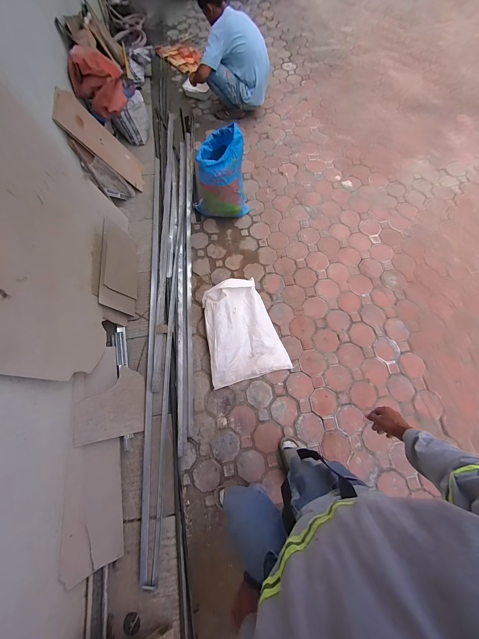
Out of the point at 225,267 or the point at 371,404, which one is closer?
the point at 371,404

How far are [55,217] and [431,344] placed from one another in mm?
2090

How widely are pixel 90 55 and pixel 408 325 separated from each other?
8.151 feet

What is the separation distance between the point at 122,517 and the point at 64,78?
2.460m

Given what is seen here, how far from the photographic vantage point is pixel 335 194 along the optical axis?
1817mm

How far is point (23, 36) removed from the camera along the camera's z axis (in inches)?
46.09

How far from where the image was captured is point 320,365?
4.542 ft

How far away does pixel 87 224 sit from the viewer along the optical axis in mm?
1307

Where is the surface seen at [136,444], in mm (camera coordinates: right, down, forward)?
(-524, 636, 1227)

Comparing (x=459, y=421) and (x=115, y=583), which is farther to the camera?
(x=459, y=421)

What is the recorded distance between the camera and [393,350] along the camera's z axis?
4.633ft

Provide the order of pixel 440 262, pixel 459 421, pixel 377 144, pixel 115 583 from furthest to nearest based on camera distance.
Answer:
pixel 377 144
pixel 440 262
pixel 459 421
pixel 115 583

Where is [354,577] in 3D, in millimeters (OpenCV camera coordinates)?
(108, 244, 229)

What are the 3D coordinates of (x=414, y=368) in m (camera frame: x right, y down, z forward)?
(0.997, 0.277, 1.372)

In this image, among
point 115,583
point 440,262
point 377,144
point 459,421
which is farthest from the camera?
point 377,144

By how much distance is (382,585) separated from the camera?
206mm

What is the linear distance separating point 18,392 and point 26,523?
18.41 inches

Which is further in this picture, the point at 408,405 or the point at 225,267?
the point at 225,267

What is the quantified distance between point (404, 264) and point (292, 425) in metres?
1.257

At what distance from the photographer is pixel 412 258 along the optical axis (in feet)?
5.204

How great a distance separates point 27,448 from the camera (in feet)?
2.912

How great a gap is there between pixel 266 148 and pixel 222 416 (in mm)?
2045

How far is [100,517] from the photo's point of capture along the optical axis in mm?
1081
